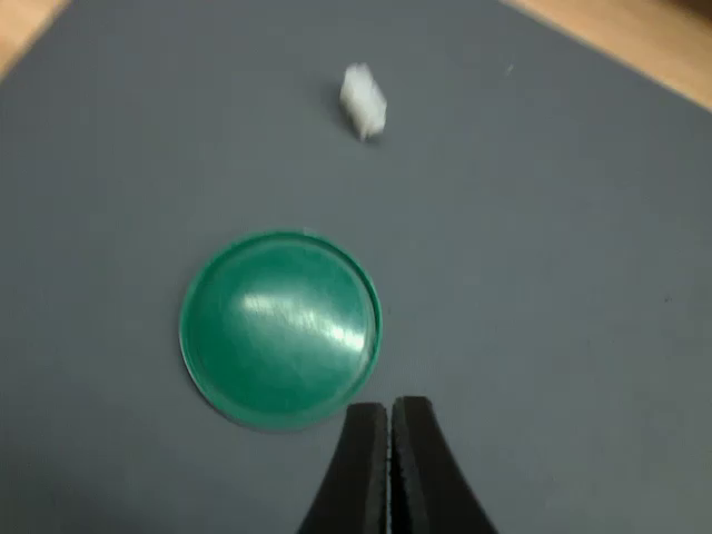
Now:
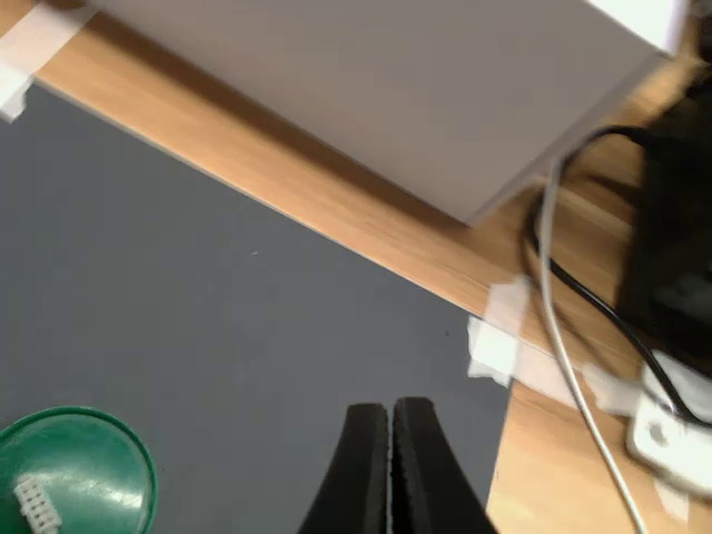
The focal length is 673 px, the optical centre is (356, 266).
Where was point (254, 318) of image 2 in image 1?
[501, 147]
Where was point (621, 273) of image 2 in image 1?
out of view
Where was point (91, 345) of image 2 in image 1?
[316, 166]
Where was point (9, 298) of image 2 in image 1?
[234, 109]
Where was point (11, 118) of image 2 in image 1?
out of view
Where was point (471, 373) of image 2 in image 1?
out of view
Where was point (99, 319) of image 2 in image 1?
[325, 138]
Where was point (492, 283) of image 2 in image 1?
out of view
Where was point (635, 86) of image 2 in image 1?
out of view
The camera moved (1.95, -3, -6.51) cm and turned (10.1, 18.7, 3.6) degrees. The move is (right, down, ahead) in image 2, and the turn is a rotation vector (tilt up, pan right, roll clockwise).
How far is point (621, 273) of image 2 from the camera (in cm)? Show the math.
Match in image 1: out of view, so can't triangulate
Depth: about 51.5 cm
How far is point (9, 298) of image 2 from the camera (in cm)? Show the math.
Match in image 1: (234, 109)
Lens distortion: small
Without the rotation = (234, 109) rotated by (-10.1, -18.7, -3.6) degrees = (-17, 236)
Disparity in y = 236 - 298 = -62 px
Pixels from centre = 236 - 266 = -30 px
Depth = (focal length * move down - pixels from centre * move ahead) / disparity = (673 * (-3) - (-30) * (-6.51)) / (-62) = (-2019 - 195.3) / (-62) = -2214.3 / (-62) = 35.7 cm
